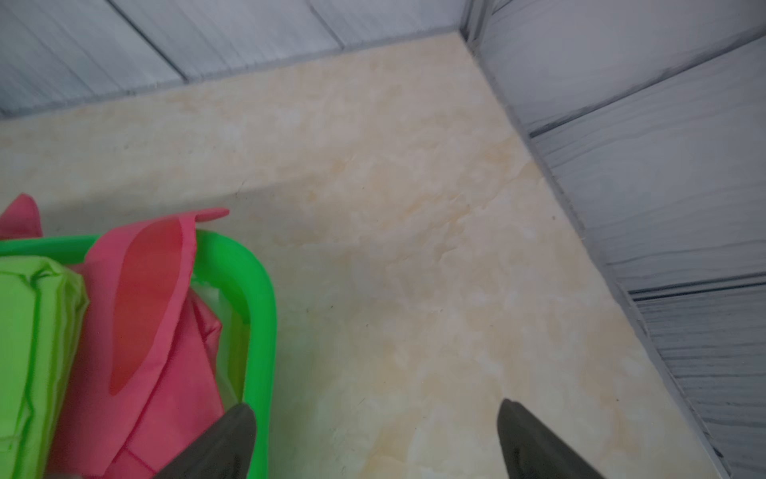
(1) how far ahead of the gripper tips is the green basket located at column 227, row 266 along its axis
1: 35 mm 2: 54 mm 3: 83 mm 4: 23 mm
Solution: 3
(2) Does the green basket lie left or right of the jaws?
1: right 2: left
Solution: 2
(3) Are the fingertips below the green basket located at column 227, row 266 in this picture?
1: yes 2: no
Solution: 1
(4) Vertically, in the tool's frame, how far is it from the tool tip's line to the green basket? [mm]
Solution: Up by 5 mm.
